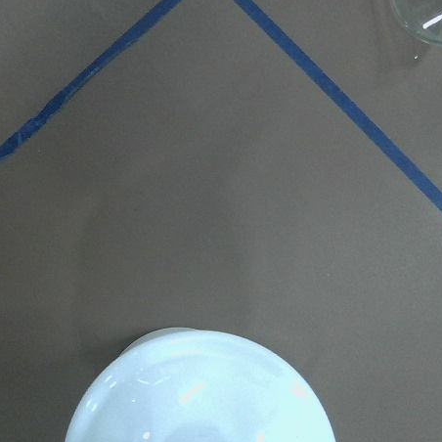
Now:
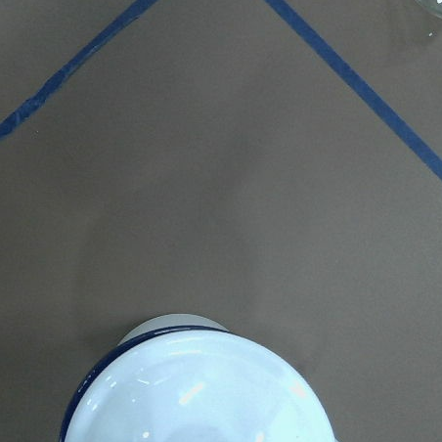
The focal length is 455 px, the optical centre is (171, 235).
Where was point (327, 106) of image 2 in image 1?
[317, 126]
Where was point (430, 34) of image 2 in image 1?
[416, 58]
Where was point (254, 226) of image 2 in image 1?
[249, 241]
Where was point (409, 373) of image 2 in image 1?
[398, 382]
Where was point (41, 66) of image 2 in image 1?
[42, 88]
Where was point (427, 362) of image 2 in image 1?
[416, 371]
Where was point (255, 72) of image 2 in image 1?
[249, 94]
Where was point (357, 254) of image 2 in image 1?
[347, 268]
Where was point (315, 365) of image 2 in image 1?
[308, 375]
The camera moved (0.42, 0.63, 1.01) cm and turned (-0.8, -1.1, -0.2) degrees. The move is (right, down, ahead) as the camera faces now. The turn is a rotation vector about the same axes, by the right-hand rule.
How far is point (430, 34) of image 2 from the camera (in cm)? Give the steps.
Same point in image 1: (416, 58)
Lens distortion: small
Without the rotation = (416, 58) rotated by (0.8, 1.1, 0.2) degrees = (429, 50)
Parallax in y = 50 - 34 = 16 px
Pixels from centre = 50 - 235 = -185 px
Depth = (focal length · move down - pixels from centre · move ahead) / parallax = (455 · 0.63 - (-185) · 1.01) / 16 = (286.65 - (-186.85)) / 16 = 473.5 / 16 = 29.6 cm
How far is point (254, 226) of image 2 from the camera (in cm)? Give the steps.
Same point in image 1: (249, 241)
Lens distortion: small
Without the rotation = (249, 241) rotated by (0.8, 1.1, 0.2) degrees = (258, 235)
Parallax in y = 235 - 226 = 9 px, too small to triangulate
Depth ≈ 29.4 cm
